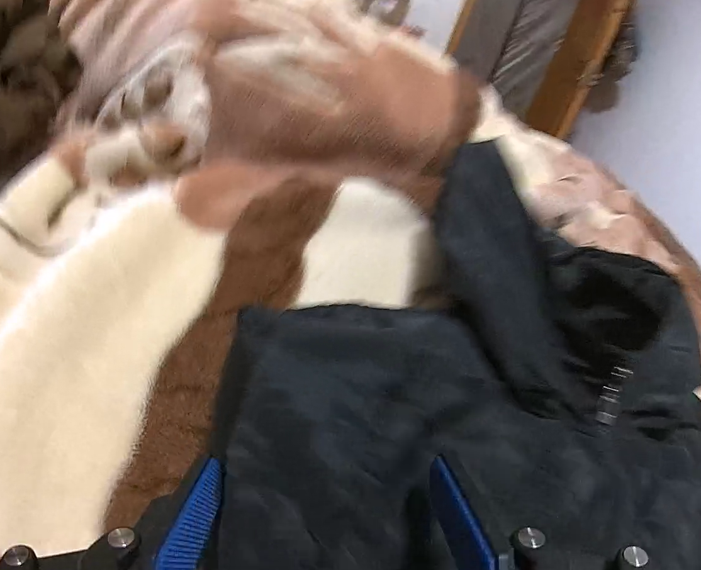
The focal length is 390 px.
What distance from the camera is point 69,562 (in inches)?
1.98

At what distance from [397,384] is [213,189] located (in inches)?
9.42

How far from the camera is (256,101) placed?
0.358 m

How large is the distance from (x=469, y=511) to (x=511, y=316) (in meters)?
0.168

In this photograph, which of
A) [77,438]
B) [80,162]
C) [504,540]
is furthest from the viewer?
[80,162]

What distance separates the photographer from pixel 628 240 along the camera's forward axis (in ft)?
1.779

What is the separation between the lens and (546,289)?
24.3 cm

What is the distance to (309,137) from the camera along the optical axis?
38.8cm

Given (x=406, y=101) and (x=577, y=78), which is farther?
(x=577, y=78)

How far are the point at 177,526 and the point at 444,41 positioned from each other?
2.778 metres

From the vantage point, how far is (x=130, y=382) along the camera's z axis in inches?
7.04

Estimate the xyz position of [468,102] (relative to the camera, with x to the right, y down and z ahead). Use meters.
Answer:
(0.168, -0.265, 0.492)

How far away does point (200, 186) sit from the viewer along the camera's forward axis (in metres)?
0.312

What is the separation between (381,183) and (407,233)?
62 millimetres

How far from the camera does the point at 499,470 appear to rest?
0.524 ft

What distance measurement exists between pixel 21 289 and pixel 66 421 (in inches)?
4.14

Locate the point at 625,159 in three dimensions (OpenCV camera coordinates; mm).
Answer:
(1551, -793, 1714)

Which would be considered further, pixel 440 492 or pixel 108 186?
pixel 108 186

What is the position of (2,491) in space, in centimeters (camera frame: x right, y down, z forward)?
(-16.0, 8.6, 10.3)

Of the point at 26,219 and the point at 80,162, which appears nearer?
the point at 26,219

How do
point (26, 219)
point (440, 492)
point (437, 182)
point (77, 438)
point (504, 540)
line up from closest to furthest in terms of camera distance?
point (504, 540)
point (440, 492)
point (77, 438)
point (26, 219)
point (437, 182)

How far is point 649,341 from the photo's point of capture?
237 millimetres

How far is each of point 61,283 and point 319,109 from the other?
302 mm
